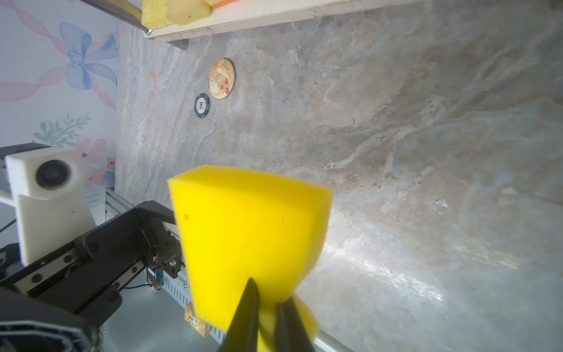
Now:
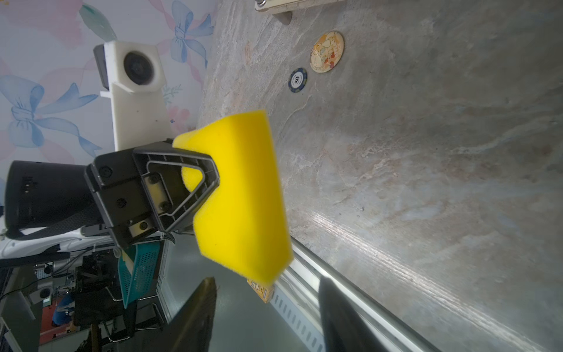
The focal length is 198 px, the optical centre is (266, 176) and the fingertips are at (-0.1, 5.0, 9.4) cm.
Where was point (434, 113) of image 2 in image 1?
[309, 133]
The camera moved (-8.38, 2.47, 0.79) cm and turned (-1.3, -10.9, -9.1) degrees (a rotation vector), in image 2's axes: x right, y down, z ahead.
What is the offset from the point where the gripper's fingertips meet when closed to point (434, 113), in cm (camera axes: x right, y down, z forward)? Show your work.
In image 1: (309, 133)
Lens distortion: small
Without the rotation = (309, 133) rotated by (1.3, 10.9, 9.1) degrees = (358, 136)
Parallax in x = 358 - 434 = -76 px
Pixels from centre = 358 - 266 = 92 px
Depth = (focal length * move right - pixels from centre * move ahead) / parallax = (198 * (-8.38) - 92 * 0.79) / (-76) = (-1659.24 - 72.68) / (-76) = -1731.92 / (-76) = 22.8 cm
Right of the camera ≈ 19.5 cm
Down from the camera ≈ -6.9 cm
Offset = (right, down, depth) - fingertips = (19.5, -6.9, 22.8) - (-0.1, 5.0, 9.4) = (19.6, -11.9, 13.4) cm
Between the fingers? no
